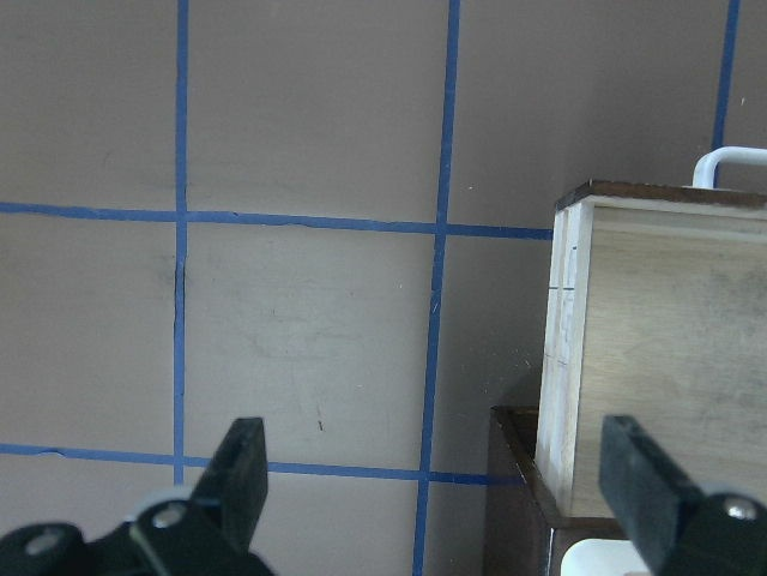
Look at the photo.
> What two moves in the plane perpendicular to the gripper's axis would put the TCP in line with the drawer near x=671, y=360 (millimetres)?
182 right and 62 down
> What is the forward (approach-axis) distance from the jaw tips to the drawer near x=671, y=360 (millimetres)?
235
